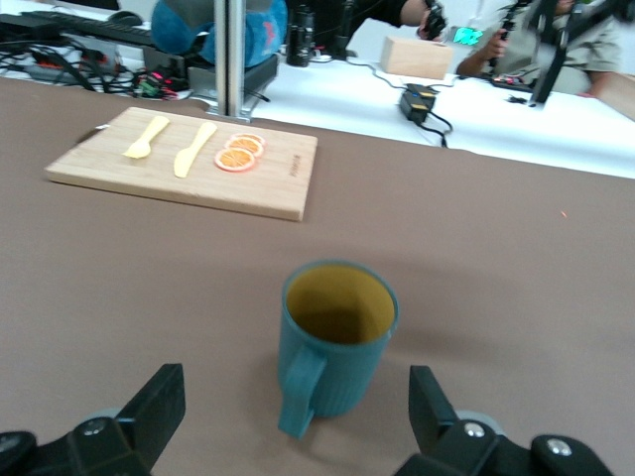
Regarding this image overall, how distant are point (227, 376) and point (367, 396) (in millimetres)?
115

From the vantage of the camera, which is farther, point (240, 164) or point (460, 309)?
point (240, 164)

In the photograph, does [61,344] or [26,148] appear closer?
[61,344]

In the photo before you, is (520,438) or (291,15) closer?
(520,438)

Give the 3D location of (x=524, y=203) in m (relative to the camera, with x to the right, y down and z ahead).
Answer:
(0.330, -0.062, 0.620)

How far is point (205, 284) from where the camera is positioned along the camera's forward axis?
1.270 ft

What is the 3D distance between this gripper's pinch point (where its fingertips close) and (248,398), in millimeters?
155

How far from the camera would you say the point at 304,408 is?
0.25 meters

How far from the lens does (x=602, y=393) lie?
0.35 meters

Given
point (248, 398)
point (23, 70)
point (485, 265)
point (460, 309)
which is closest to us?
point (248, 398)

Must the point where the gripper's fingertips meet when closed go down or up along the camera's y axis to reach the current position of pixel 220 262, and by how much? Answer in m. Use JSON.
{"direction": "up", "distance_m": 0.040}

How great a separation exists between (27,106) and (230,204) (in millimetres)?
453

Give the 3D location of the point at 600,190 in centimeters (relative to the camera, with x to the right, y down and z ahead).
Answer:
(51.6, -9.4, 70.2)

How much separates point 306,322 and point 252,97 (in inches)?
26.02

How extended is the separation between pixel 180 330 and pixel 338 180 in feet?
1.11

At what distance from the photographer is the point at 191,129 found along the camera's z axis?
0.63m

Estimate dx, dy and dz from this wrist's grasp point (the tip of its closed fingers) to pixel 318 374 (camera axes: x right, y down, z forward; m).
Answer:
(0.009, 0.018, 0.069)

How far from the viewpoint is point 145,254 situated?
1.340ft

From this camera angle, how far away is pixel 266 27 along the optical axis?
81.7 centimetres

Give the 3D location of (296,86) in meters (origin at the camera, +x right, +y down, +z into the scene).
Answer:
(-0.061, -0.386, 0.951)

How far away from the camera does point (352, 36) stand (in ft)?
4.11

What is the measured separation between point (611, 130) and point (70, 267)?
1.27 m

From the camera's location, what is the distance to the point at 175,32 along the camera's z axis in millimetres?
813

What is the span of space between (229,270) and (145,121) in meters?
0.37

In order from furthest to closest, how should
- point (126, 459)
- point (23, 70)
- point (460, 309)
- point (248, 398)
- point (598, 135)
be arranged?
1. point (598, 135)
2. point (23, 70)
3. point (460, 309)
4. point (248, 398)
5. point (126, 459)

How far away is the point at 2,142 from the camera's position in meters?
0.55

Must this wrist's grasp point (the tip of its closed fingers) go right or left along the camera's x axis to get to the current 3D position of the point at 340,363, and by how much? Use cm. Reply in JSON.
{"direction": "right", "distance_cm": 2.3}
